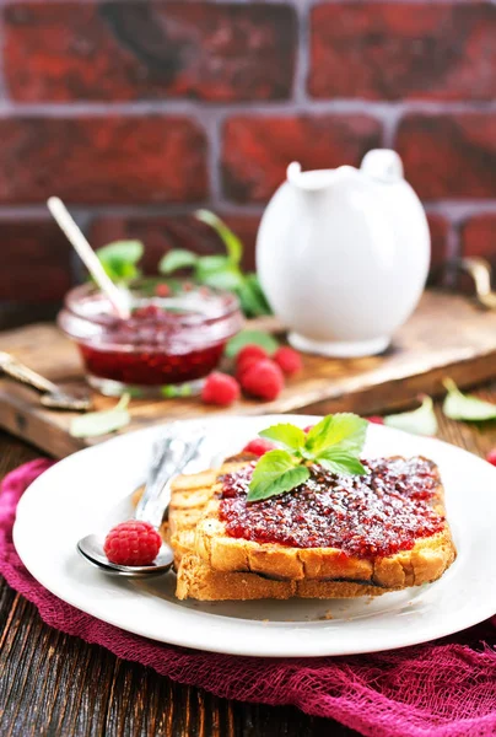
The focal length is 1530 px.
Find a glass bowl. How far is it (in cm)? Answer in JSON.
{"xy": [151, 335], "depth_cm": 78.8}
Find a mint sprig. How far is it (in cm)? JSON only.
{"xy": [308, 452], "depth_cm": 61.5}
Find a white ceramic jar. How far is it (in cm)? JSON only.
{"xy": [345, 256], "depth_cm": 82.3}
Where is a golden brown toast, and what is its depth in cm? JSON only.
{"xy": [279, 561], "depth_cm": 56.7}
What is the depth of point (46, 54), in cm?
93.6
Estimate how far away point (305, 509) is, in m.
0.587
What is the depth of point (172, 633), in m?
0.542
